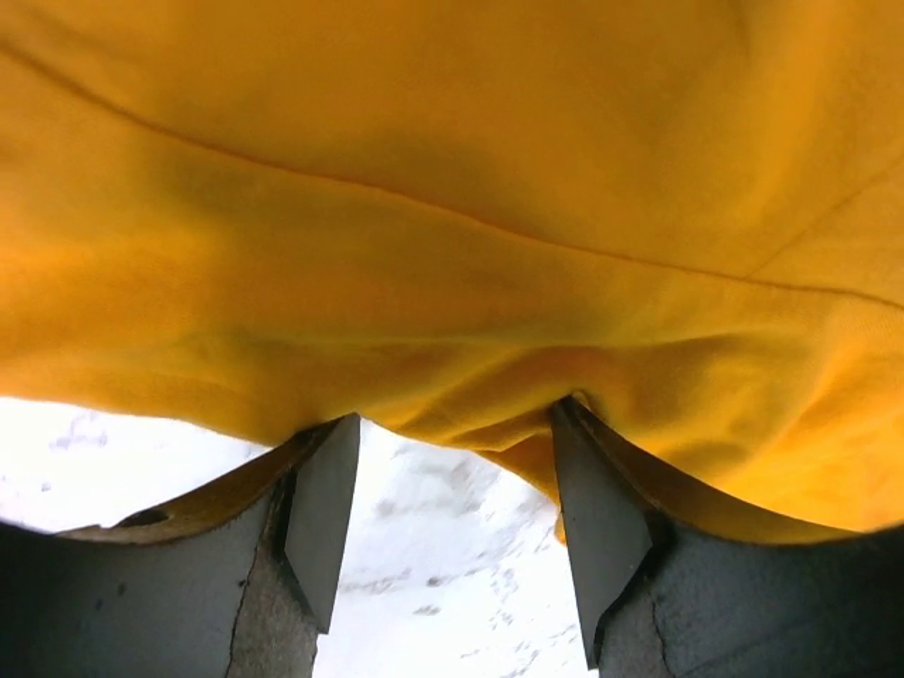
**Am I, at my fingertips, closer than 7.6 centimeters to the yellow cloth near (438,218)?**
Yes.

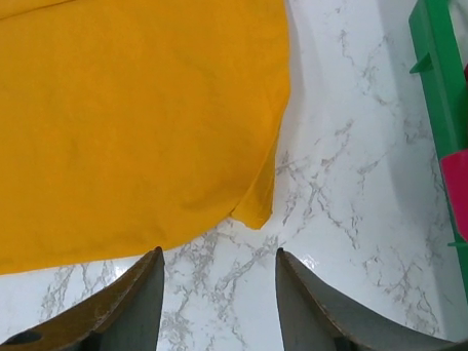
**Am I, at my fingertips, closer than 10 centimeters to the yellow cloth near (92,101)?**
No.

